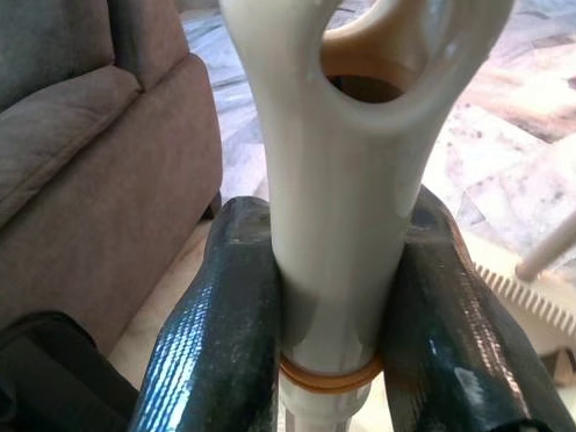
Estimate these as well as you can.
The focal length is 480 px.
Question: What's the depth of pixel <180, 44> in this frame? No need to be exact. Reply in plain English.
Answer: It's 1016 millimetres away.

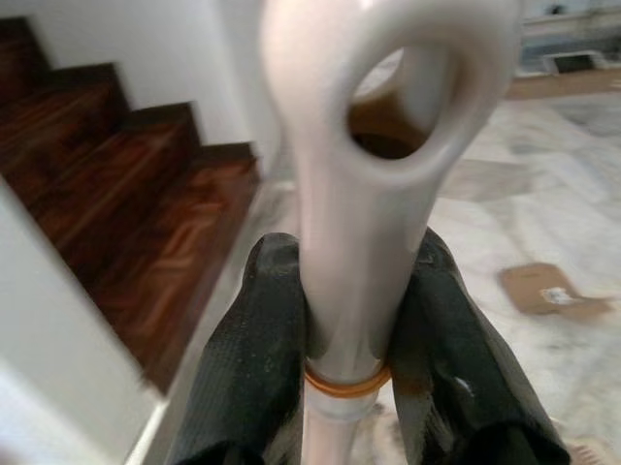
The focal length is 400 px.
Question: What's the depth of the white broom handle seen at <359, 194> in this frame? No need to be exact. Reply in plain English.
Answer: It's 58 millimetres away.

